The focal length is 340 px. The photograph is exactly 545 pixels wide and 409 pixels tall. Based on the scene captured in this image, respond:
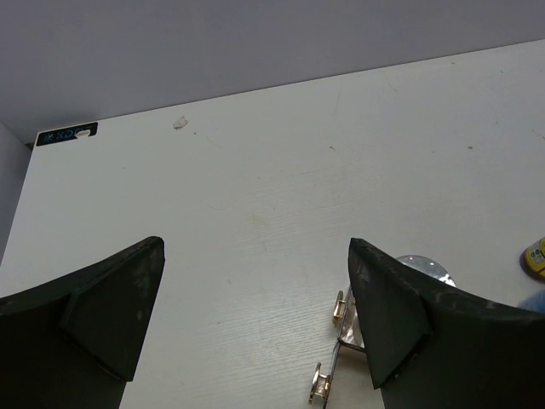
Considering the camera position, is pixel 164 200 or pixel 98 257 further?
pixel 164 200

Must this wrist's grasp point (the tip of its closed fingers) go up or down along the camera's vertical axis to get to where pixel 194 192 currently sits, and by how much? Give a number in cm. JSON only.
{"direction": "up", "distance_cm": 4.0}

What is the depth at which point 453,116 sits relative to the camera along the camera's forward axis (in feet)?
1.767

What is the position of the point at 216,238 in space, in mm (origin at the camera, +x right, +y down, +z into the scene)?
(-68, 42, 459)

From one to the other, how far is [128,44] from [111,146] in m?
0.168

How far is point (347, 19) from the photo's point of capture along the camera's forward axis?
1.751ft

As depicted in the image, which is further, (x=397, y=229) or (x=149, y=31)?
(x=149, y=31)

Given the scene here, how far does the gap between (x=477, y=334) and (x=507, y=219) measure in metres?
0.472

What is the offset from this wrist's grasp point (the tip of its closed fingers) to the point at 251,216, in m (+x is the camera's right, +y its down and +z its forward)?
(-0.015, -0.005, 0.324)

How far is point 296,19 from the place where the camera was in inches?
20.50

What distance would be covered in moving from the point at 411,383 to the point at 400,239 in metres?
0.378

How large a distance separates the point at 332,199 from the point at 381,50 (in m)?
0.311

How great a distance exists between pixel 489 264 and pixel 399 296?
0.399 meters

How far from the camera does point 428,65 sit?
610mm

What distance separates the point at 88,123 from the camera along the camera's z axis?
613 mm

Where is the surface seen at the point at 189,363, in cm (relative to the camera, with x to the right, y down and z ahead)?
(-8.7, 17.6, 37.7)

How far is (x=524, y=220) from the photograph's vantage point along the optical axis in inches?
16.99

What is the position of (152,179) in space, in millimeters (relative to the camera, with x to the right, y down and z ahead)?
(-180, -45, 527)

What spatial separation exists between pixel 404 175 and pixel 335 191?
0.103 m

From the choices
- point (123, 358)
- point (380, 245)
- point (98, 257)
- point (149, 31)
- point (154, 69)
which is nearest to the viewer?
point (123, 358)

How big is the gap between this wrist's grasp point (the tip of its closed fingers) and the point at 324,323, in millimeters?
274

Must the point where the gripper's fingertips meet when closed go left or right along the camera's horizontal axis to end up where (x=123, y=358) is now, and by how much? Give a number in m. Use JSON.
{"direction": "left", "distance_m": 0.042}

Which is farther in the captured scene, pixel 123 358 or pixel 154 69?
pixel 154 69

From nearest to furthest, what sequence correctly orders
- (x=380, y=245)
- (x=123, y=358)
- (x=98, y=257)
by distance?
1. (x=123, y=358)
2. (x=380, y=245)
3. (x=98, y=257)

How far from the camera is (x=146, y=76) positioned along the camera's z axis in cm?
55.9

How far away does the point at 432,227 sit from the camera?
0.438 metres

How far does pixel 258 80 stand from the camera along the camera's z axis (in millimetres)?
601
